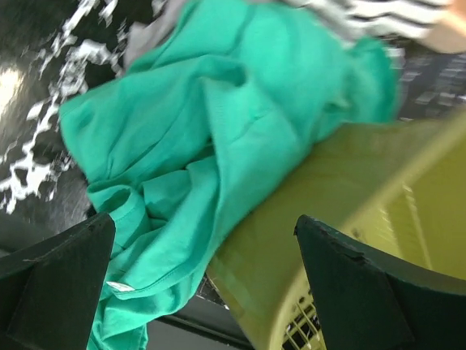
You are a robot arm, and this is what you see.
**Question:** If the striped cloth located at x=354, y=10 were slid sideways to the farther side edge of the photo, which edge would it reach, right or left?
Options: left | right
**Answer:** left

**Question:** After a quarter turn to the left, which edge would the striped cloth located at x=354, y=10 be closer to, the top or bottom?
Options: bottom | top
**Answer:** top

